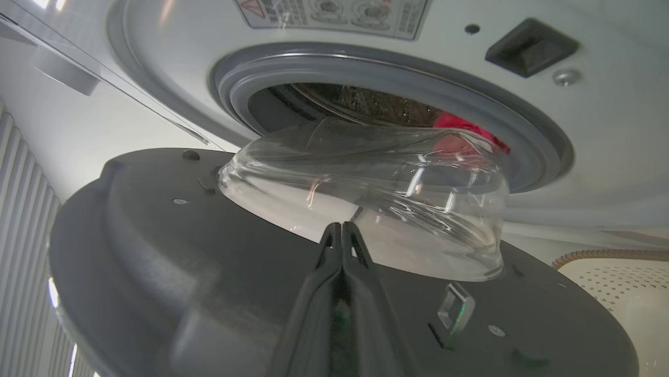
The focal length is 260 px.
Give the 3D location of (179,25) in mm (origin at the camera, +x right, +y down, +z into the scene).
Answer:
(-87, -93, 140)

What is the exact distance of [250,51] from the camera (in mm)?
155

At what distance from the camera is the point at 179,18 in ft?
0.437

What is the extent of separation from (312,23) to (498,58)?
8.2cm

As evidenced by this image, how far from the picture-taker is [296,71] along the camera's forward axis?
15.9 cm

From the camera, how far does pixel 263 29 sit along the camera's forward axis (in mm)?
128

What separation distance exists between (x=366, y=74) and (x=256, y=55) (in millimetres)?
72

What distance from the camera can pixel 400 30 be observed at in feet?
0.338

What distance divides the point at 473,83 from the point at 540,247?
641mm

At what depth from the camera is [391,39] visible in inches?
4.30

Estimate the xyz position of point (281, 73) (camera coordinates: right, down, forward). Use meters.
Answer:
(-0.033, -0.076, 0.166)

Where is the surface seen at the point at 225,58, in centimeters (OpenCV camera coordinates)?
(-7.1, -8.8, 16.8)

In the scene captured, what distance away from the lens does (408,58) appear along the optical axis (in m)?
0.118

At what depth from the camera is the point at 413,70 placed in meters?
0.124

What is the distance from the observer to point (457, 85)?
12.5cm
